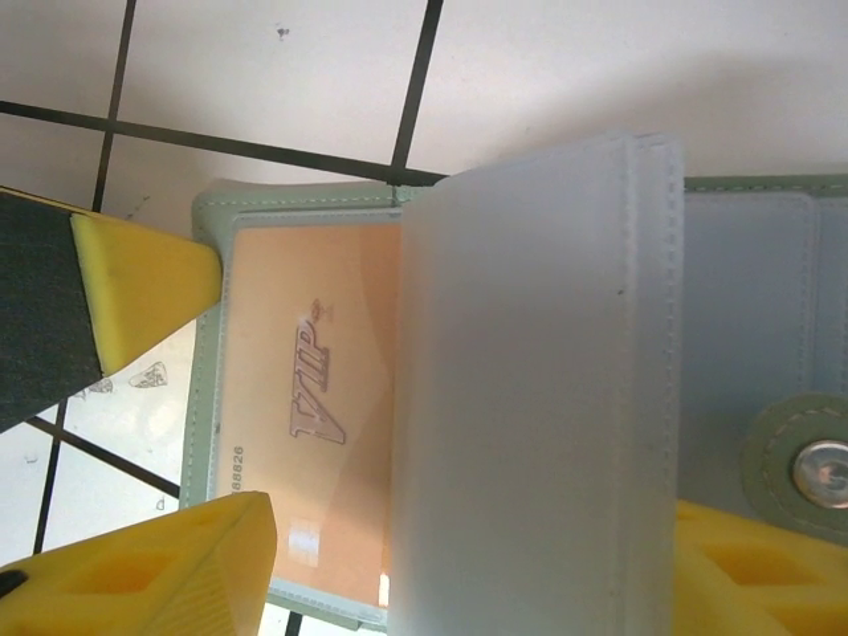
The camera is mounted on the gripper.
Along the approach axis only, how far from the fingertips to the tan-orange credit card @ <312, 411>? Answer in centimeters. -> Approx. 3.4 cm.
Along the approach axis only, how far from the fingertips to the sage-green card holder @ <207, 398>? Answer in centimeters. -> Approx. 5.0 cm.
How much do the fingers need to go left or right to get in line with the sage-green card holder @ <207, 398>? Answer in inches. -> Left 2.4 in.
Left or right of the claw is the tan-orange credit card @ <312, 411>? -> Left.
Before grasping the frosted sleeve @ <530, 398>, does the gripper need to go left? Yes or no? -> No.
